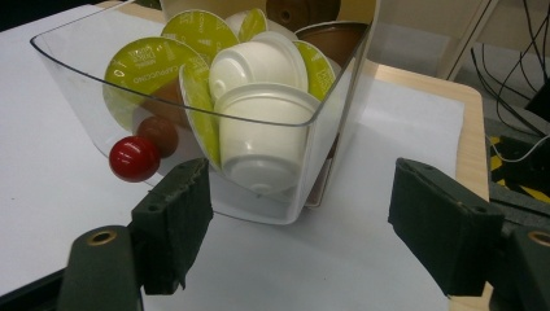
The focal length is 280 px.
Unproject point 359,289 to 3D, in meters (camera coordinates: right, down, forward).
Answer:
(0.063, 0.100, 0.208)

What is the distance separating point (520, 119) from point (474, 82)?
0.347 metres

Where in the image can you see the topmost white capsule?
(262,139)

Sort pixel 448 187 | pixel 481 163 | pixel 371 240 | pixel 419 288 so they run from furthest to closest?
1. pixel 481 163
2. pixel 371 240
3. pixel 419 288
4. pixel 448 187

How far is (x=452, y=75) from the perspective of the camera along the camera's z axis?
1506 millimetres

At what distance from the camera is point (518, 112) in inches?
60.51

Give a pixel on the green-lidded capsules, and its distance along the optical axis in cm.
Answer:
[139,71], 14.6 cm

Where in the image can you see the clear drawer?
(78, 71)

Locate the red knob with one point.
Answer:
(134, 158)

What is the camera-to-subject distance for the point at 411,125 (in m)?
0.343

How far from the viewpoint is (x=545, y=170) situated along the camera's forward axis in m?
1.182

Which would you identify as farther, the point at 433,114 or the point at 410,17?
the point at 410,17

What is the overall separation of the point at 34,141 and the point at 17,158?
2.5 cm

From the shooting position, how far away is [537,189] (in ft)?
3.779

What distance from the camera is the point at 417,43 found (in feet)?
6.824

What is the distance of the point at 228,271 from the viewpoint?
213mm

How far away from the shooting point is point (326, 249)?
0.228 m

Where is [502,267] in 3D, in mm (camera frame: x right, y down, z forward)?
(52, 25, 63)

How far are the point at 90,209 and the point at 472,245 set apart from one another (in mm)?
275

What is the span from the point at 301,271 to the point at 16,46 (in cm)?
54.7

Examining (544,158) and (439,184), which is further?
(544,158)
